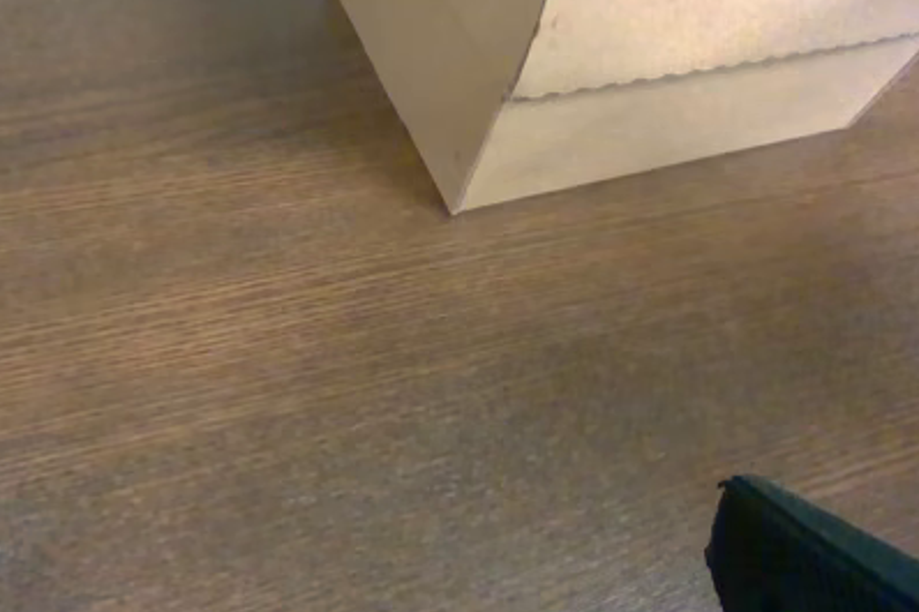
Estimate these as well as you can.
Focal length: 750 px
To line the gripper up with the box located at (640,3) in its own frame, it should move 7.4 centimetres to the right and 4.5 centimetres up.
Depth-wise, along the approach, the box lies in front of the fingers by 13.1 centimetres.
